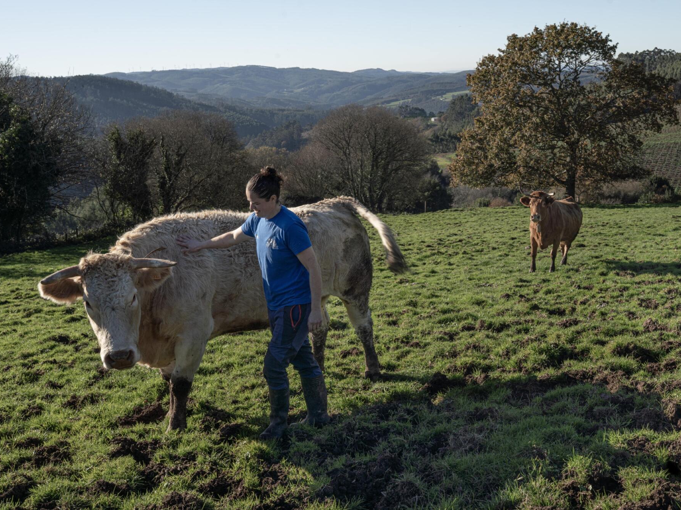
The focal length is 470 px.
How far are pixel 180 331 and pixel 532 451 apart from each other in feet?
12.2

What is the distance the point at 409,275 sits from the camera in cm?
1317

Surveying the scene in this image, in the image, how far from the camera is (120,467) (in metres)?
4.48

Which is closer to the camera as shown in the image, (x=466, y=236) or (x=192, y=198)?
(x=466, y=236)

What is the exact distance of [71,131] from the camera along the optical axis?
29.5 meters

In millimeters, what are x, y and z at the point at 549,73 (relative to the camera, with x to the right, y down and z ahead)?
(13769, -11964, 30425)

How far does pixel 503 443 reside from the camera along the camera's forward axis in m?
4.25

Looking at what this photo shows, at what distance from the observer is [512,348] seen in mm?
7065

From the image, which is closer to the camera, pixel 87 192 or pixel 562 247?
pixel 562 247

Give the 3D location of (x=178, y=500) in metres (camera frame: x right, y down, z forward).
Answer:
(-1.34, 2.03, 3.93)

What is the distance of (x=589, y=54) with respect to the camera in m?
29.6

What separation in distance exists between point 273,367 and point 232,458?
3.17ft

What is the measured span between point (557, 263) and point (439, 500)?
35.4 ft

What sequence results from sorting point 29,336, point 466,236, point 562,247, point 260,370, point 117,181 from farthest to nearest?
point 117,181
point 466,236
point 562,247
point 29,336
point 260,370

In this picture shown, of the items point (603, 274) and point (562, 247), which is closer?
point (603, 274)

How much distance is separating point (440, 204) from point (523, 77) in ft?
71.2

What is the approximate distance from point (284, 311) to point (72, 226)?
57725 millimetres

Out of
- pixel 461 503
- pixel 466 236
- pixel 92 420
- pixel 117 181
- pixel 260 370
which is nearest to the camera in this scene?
pixel 461 503

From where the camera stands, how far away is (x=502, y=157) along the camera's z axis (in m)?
32.1

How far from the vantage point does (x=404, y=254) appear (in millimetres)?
17234

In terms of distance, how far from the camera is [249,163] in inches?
1747

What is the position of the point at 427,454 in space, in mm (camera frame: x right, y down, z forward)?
(798, 1830, 4279)

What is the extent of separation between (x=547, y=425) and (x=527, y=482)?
3.47ft
